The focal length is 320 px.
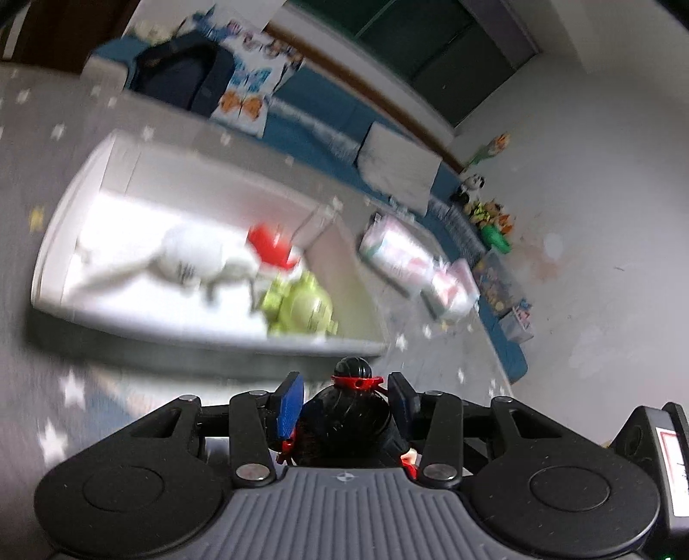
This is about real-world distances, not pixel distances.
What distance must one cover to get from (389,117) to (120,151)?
2357 millimetres

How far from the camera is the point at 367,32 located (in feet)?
6.25

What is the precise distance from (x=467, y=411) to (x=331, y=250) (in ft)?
1.00

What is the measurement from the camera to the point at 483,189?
243.4 centimetres

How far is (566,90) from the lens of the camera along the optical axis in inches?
72.81

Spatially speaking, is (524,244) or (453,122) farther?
(453,122)

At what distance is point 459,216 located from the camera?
2.33m

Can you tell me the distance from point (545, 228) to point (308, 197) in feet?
7.01

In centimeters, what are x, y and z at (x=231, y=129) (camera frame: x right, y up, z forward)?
(-52.2, 78.3, 122.5)

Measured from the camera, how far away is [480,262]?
2.04 m

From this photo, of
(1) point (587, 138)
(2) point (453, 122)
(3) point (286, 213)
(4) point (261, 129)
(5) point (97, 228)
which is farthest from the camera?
(2) point (453, 122)

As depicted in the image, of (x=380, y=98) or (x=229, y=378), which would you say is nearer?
(x=229, y=378)

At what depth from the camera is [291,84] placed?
1.49 metres

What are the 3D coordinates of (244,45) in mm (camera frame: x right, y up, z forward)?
(-491, 1227, 1096)

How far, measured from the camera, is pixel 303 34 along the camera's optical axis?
1.63m

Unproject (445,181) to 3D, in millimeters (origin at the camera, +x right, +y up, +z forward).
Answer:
(783, 973, 2345)

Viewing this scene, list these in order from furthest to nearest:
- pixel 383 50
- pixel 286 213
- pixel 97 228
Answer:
pixel 383 50 → pixel 286 213 → pixel 97 228

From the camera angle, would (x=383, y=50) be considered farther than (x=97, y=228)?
Yes

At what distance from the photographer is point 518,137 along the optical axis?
7.269 ft

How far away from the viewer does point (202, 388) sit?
8.94 inches

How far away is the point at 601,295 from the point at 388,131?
5.796 feet

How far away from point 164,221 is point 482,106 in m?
3.34

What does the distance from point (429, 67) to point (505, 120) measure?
849mm
